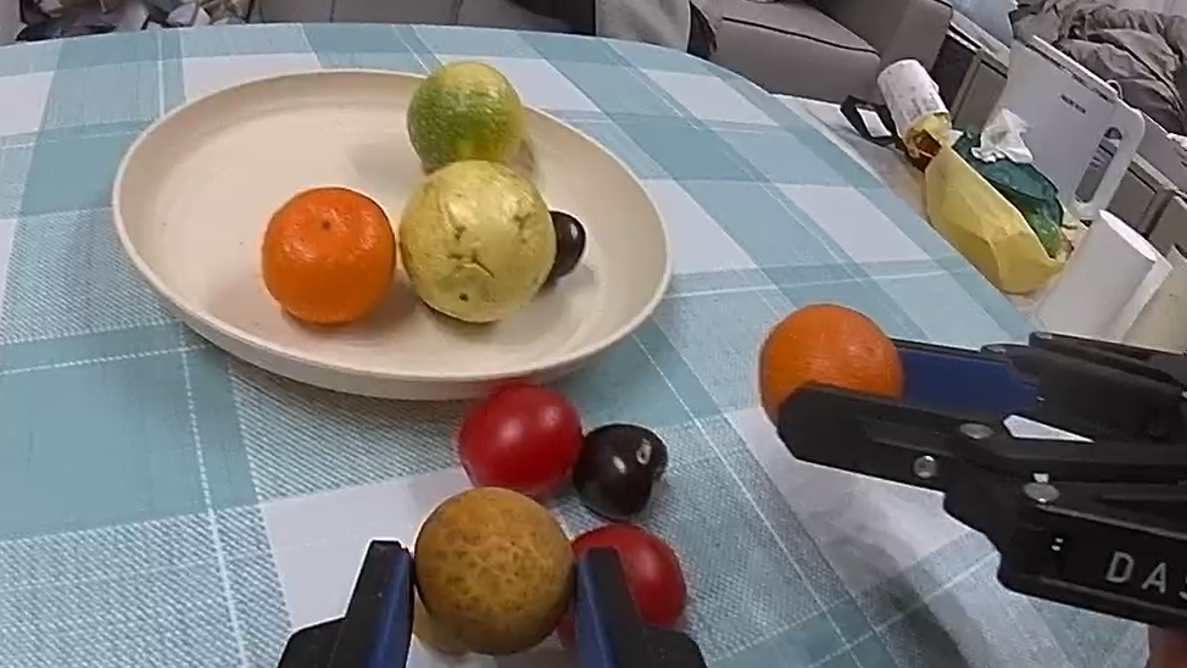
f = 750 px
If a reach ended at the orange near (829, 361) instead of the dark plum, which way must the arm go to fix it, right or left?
left
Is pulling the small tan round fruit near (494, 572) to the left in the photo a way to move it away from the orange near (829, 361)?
yes
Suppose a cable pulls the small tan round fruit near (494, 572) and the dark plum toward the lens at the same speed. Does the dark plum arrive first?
no
